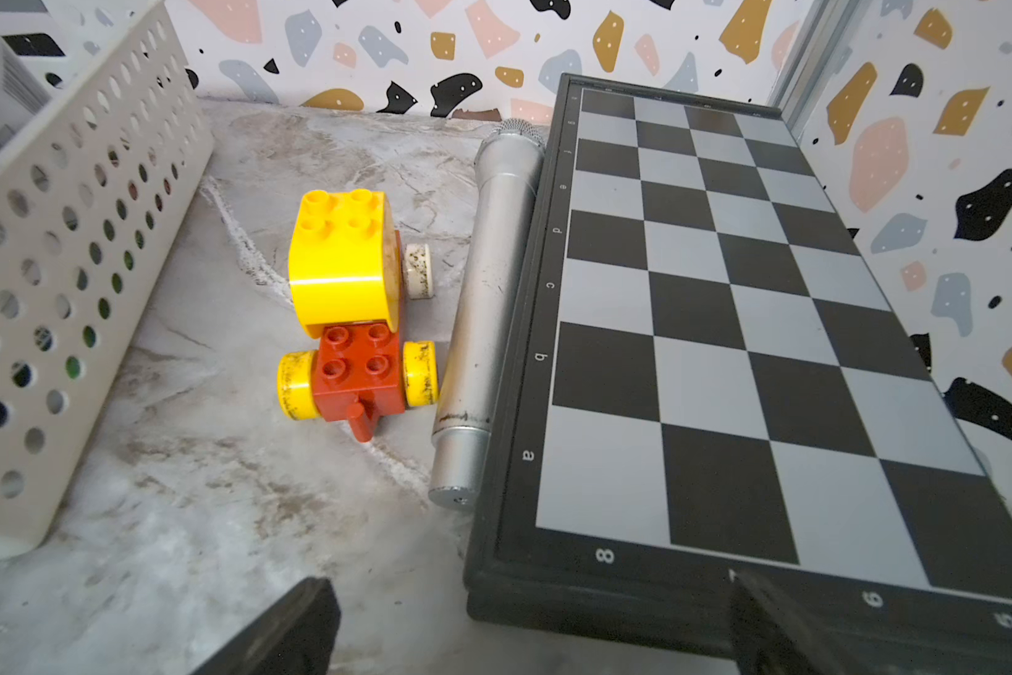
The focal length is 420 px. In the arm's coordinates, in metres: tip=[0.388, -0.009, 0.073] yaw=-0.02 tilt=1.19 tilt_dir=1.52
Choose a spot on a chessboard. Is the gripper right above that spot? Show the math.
Chessboard: pixel (725, 427)
Going straight down, the gripper lands at: (518, 646)
Gap right in the image ≈ 0.071 m
Gap up in the image ≈ 0.058 m
Image right, in the arm's axes = (cos(yaw), sin(yaw)) = (cos(-0.02), sin(-0.02)) = (1.000, -0.020)
Image up, in the arm's axes = (-sin(yaw), cos(yaw)) = (0.020, 1.000)
Move = gap right · image right + gap up · image up = 0.071 · (1.000, -0.020) + 0.058 · (0.020, 1.000) = (0.072, 0.057) m
New position = tip + move = (0.388, -0.009) + (0.072, 0.057) = (0.460, 0.048) m
Length of the move = √(0.072² + 0.057²) = 0.092 m
Lined up (within 0.02 m)? 0.092 ≥ 0.02, so no
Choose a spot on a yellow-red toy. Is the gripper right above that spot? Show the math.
Yellow-red toy: pixel (367, 375)
Going straight down, the gripper lands at: (518, 646)
Gap right in the image ≈ -0.066 m
Gap up in the image ≈ 0.078 m
Image right, in the arm's axes = (cos(yaw), sin(yaw)) = (cos(-0.02), sin(-0.02)) = (1.000, -0.020)
Image up, in the arm's axes = (-sin(yaw), cos(yaw)) = (0.020, 1.000)
Move = gap right · image right + gap up · image up = -0.066 · (1.000, -0.020) + 0.078 · (0.020, 1.000) = (-0.064, 0.079) m
New position = tip + move = (0.388, -0.009) + (-0.064, 0.079) = (0.324, 0.070) m
Length of the move = √((-0.064)² + 0.079²) = 0.102 m
Lined up (within 0.02 m)? 0.102 ≥ 0.02, so no
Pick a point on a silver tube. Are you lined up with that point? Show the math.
Silver tube: pixel (511, 149)
Going straight down, the gripper lands at: (518, 646)
Gap right in the image ≈ -0.017 m
Gap up in the image ≈ 0.227 m
Image right, in the arm's axes = (cos(yaw), sin(yaw)) = (cos(-0.02), sin(-0.02)) = (1.000, -0.020)
Image up, in the arm's axes = (-sin(yaw), cos(yaw)) = (0.020, 1.000)
Move = gap right · image right + gap up · image up = -0.017 · (1.000, -0.020) + 0.227 · (0.020, 1.000) = (-0.012, 0.227) m
New position = tip + move = (0.388, -0.009) + (-0.012, 0.227) = (0.376, 0.218) m
Length of the move = √((-0.012)² + 0.227²) = 0.227 m
Lined up (within 0.02 m)? 0.227 ≥ 0.02, so no
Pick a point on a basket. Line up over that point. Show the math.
Basket: pixel (67, 216)
Going straight down, the gripper lands at: (518, 646)
Gap right in the image ≈ -0.185 m
Gap up in the image ≈ 0.118 m
Image right, in the arm's axes = (cos(yaw), sin(yaw)) = (cos(-0.02), sin(-0.02)) = (1.000, -0.020)
Image up, in the arm's axes = (-sin(yaw), cos(yaw)) = (0.020, 1.000)
Move = gap right · image right + gap up · image up = -0.185 · (1.000, -0.020) + 0.118 · (0.020, 1.000) = (-0.183, 0.122) m
New position = tip + move = (0.388, -0.009) + (-0.183, 0.122) = (0.205, 0.113) m
Length of the move = √((-0.183)² + 0.122²) = 0.220 m
Lined up already (within 0.02 m)? 0.220 ≥ 0.02, so no
